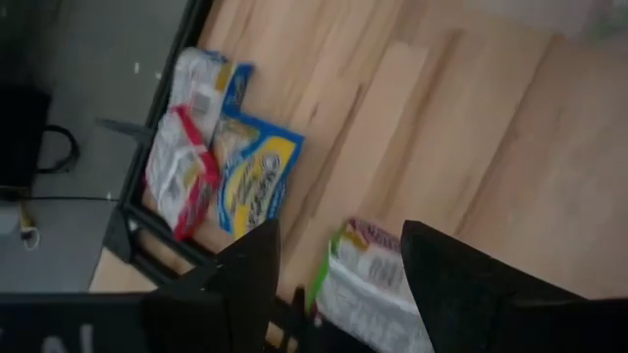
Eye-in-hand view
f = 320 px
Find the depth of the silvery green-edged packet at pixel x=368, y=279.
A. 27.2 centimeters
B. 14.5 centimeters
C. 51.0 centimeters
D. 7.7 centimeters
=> A
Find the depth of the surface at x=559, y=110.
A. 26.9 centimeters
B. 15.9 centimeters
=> A
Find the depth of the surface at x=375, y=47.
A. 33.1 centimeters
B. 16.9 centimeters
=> A
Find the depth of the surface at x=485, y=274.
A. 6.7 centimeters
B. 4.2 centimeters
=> A
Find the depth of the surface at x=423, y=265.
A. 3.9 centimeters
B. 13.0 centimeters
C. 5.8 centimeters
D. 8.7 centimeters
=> D
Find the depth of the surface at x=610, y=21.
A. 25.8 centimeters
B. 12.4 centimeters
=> A
